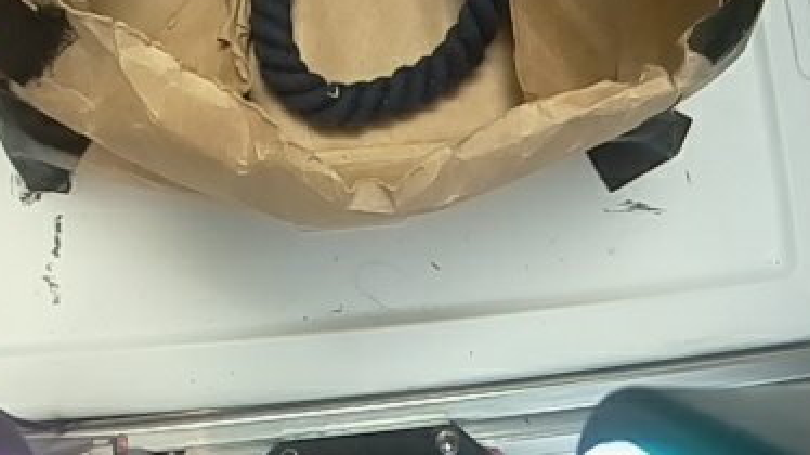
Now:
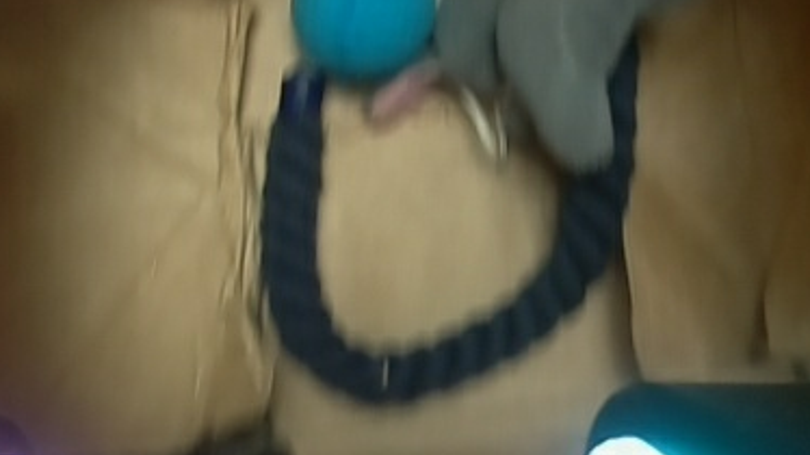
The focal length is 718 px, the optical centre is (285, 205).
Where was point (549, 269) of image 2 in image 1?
[457, 29]
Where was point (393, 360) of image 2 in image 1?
[341, 88]
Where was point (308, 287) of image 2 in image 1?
[283, 32]
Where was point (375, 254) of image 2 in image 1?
[334, 27]
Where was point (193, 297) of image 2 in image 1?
[198, 47]
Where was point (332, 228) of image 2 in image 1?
[303, 7]
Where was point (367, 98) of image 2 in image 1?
out of view
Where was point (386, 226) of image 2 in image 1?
[343, 7]
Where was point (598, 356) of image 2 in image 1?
[496, 106]
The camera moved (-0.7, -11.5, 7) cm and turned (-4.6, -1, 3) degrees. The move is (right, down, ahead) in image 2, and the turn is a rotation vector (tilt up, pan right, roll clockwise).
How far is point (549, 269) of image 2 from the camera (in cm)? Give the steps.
In image 1: (457, 29)
Lens distortion: small
Without the rotation = (457, 29) rotated by (4.6, 1, -3) degrees = (463, -44)
Shift in y = -44 - 269 = -313 px
Pixels from centre = -44 - 205 = -249 px
Depth = (focal length * move down - pixels from centre * move ahead) / shift = (718 * (-11.5) - (-249) * 7) / (-313) = (-8257 - (-1743)) / (-313) = -6514 / (-313) = 20.8 cm
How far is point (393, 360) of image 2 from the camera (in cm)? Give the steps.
In image 1: (341, 88)
Lens distortion: small
Without the rotation = (341, 88) rotated by (4.6, 1, -3) degrees = (347, 25)
Shift in y = 25 - 360 = -335 px
Pixels from centre = 25 - 205 = -180 px
Depth = (focal length * move down - pixels from centre * move ahead) / shift = (718 * (-11.5) - (-180) * 7) / (-335) = (-8257 - (-1260)) / (-335) = -6997 / (-335) = 20.9 cm
